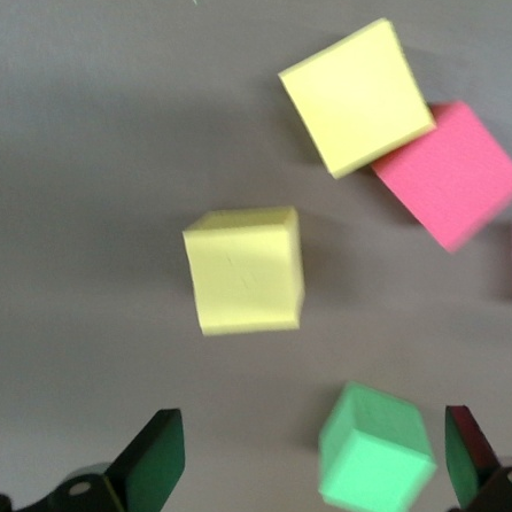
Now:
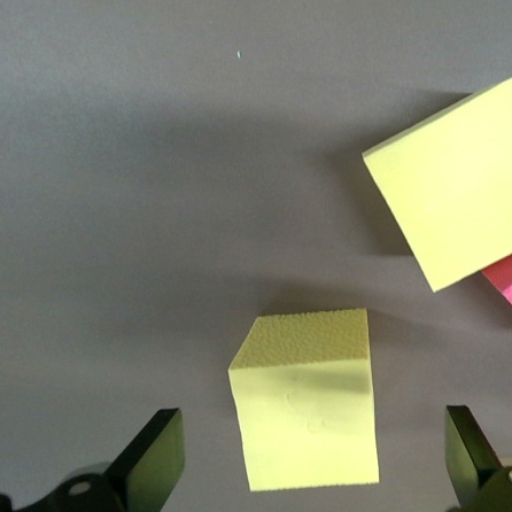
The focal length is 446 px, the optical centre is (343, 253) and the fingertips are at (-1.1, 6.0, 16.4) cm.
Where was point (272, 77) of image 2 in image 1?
[221, 20]
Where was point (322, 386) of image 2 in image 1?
[253, 248]
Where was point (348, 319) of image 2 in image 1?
[277, 209]
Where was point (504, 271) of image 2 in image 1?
[386, 167]
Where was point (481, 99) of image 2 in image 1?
[364, 35]
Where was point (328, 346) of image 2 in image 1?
[258, 219]
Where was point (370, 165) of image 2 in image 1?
[285, 82]
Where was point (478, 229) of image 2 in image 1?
[363, 130]
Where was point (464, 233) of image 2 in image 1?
[353, 133]
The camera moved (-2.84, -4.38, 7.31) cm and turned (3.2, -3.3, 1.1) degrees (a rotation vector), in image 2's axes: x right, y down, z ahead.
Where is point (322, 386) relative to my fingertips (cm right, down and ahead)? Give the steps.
Match in image 1: (253, 248)
Lens distortion: small
Corrected for the turn = (253, 248) rotated by (-3.2, 3.3, -1.1) degrees = (280, 274)
Parallax in y = 274 − 386 = -112 px
Pixels from centre = 274 − 253 = 21 px
Depth = (focal length × move down − pixels from centre × move ahead) / parallax = (446 × (-4.38) − 21 × 7.31) / (-112) = (-1953.48 − 153.51) / (-112) = -2106.99 / (-112) = 18.8 cm
Right of the camera = (x − centre x) × depth / focal length = (322 − 343) × 18.8 / 446 = -0.9 cm
Down from the camera = (y − centre y) × depth / focal length = (386 − 253) × 18.8 / 446 = 5.6 cm
Offset = (right, down, depth) − fingertips = (-0.9, 5.6, 18.8) − (-1.1, 6.0, 16.4) = (0.2, -0.4, 2.4) cm
Would the fingertips close on that exact spot? no
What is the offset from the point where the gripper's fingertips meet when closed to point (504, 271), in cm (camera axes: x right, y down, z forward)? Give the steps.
Match in image 1: (386, 167)
Lens distortion: small
Corrected for the turn = (386, 167) rotated by (-3.2, 3.3, -1.1) degrees = (410, 191)
Parallax in x = 410 − 504 = -94 px
Pixels from centre = 410 − 343 = 67 px
Depth = (focal length × move right − pixels from centre × move ahead) / parallax = (446 × (-2.84) − 67 × 7.31) / (-94) = (-1266.64 − 489.77) / (-94) = -1756.41 / (-94) = 18.7 cm
Right of the camera = (x − centre x) × depth / focal length = (504 − 343) × 18.7 / 446 = 6.8 cm
Down from the camera = (y − centre y) × depth / focal length = (271 − 253) × 18.7 / 446 = 0.8 cm
Offset = (right, down, depth) − fingertips = (6.8, 0.8, 18.7) − (-1.1, 6.0, 16.4) = (7.9, -5.2, 2.3) cm
Would the fingertips close on that exact spot? no
